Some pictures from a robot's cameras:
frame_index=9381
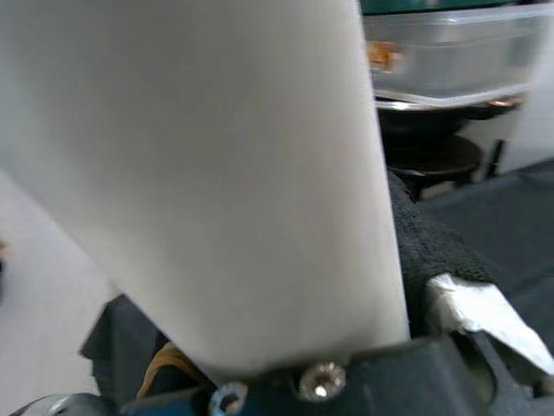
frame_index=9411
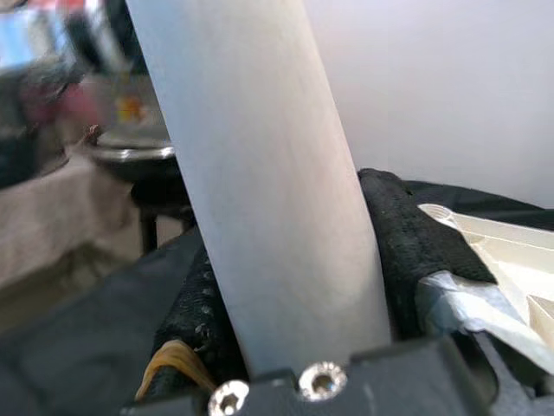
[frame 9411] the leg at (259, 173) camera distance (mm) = 57
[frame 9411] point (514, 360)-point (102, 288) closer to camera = point (514, 360)
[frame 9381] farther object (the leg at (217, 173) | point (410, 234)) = point (410, 234)
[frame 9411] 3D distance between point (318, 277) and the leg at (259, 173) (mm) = 20
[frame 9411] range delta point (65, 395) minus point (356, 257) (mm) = 193
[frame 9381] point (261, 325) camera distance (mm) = 61
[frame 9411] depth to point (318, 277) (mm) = 59
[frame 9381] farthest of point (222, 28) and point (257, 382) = point (257, 382)
